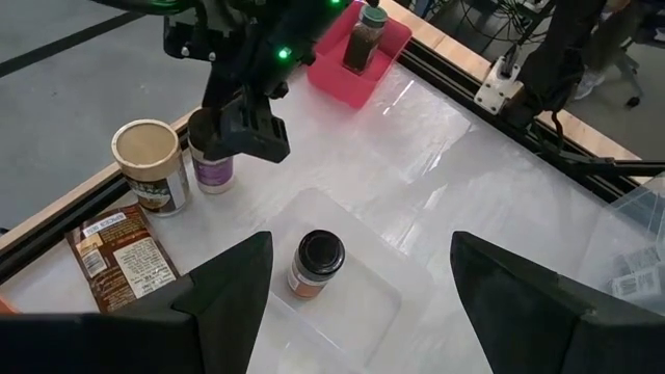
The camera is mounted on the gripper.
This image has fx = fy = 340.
How long is a straight line from the fingertips to the black-capped jar @ (315, 263)?
around 20.3 cm
